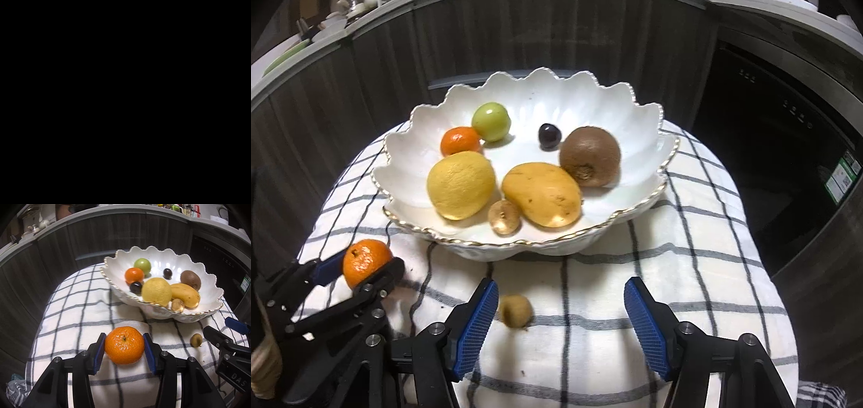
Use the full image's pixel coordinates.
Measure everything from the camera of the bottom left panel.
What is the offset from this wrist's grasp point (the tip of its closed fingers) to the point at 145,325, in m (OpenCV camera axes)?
(0.036, -0.010, 0.030)

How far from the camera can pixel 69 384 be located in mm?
97

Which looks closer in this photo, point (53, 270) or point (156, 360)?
point (156, 360)

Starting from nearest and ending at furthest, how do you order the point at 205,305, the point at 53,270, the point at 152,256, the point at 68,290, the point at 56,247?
the point at 205,305, the point at 68,290, the point at 152,256, the point at 56,247, the point at 53,270

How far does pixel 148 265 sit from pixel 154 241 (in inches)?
22.99

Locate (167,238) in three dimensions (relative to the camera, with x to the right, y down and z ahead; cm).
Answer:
(34.8, -57.6, 55.2)

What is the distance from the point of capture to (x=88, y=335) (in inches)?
6.11

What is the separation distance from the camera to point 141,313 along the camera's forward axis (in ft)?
0.60

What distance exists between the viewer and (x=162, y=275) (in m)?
0.26

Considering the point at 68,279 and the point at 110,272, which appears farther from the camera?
the point at 68,279

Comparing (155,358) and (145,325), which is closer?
(155,358)

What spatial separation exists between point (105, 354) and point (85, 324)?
0.236 ft

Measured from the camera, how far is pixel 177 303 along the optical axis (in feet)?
0.52

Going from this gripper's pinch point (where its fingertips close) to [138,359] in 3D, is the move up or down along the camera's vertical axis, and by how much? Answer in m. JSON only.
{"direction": "down", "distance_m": 0.019}

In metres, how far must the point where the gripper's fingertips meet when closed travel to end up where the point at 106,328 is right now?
0.05

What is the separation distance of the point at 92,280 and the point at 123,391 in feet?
0.92

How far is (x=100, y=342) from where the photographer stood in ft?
0.31

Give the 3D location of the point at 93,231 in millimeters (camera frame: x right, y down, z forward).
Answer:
(-232, -594, 507)

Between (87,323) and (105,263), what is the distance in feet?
0.45

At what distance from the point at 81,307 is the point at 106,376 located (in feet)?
0.49

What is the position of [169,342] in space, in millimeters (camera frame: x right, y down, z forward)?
(75, 52, 142)

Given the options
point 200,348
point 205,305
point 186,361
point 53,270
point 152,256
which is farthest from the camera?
point 53,270

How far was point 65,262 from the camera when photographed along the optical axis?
67.0cm

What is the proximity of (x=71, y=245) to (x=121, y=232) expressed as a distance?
405mm

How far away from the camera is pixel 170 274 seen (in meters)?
0.23

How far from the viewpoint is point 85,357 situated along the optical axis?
0.07 m

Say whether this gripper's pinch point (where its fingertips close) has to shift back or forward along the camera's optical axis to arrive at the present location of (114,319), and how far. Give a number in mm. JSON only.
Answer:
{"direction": "forward", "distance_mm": 42}
